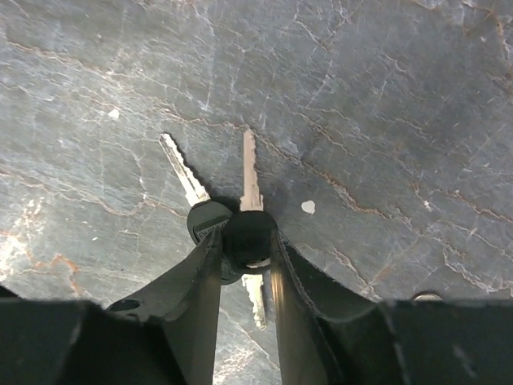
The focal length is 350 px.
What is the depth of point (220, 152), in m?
0.160
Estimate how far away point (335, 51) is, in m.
0.141
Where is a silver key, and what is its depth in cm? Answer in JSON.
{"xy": [196, 193], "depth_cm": 16.7}
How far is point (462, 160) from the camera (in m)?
0.154
